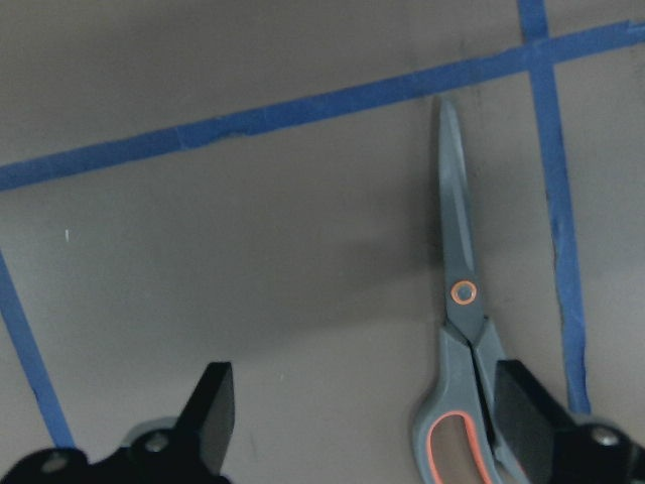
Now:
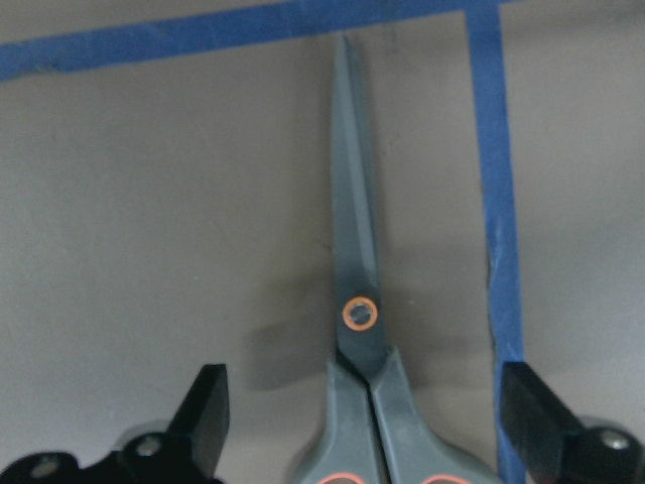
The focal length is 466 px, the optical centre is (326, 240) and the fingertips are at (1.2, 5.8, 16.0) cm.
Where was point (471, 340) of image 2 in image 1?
[544, 307]
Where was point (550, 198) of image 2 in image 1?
[598, 200]
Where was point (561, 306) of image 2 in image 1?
[612, 279]
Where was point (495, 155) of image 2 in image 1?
[555, 171]
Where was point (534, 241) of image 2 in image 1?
[588, 232]
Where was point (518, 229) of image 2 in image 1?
[575, 224]
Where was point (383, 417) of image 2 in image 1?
[483, 367]
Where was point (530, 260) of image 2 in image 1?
[585, 246]
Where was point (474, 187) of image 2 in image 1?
[541, 195]
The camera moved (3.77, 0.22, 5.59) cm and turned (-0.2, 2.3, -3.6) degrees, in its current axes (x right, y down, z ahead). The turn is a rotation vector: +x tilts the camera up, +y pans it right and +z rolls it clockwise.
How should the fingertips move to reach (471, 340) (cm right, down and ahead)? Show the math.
Same point in image 1: (544, 307)
Lens distortion: small
With the camera's turn undone = (544, 307) rotated by (0.2, -2.3, 3.6) degrees = (517, 317)
Shift in x = 517 - 471 = 46 px
Pixels from centre = 517 - 326 = 191 px
Depth = (focal length × move right - pixels from centre × move ahead) / shift = (466 × 3.77 - 191 × 5.59) / 46 = (1756.82 - 1067.69) / 46 = 689.13 / 46 = 15.0 cm
Right of the camera = (x - centre x) × depth / focal length = (471 - 326) × 15.0 / 466 = 4.7 cm
Down from the camera = (y - centre y) × depth / focal length = (340 - 240) × 15.0 / 466 = 3.2 cm
From the fingertips = (right, down, depth) - fingertips = (4.7, 3.2, 15.0) - (1.2, 5.8, 16.0) = (3.5, -2.6, -1.0) cm
If I closed now, would that point be between the fingertips? no
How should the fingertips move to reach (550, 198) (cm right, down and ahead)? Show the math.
Same point in image 1: (598, 200)
Lens distortion: small
With the camera's turn undone = (598, 200) rotated by (0.2, -2.3, 3.6) degrees = (576, 215)
Shift in x = 576 - 550 = 26 px
Pixels from centre = 576 - 326 = 250 px
Depth = (focal length × move right - pixels from centre × move ahead) / shift = (466 × 3.77 - 250 × 5.59) / 26 = (1756.82 - 1397.5) / 26 = 359.32 / 26 = 13.8 cm
Right of the camera = (x - centre x) × depth / focal length = (550 - 326) × 13.8 / 466 = 6.6 cm
Down from the camera = (y - centre y) × depth / focal length = (198 - 240) × 13.8 / 466 = -1.2 cm
From the fingertips = (right, down, depth) - fingertips = (6.6, -1.2, 13.8) - (1.2, 5.8, 16.0) = (5.4, -7.0, -2.2) cm
If I closed now, would that point be between the fingertips? no
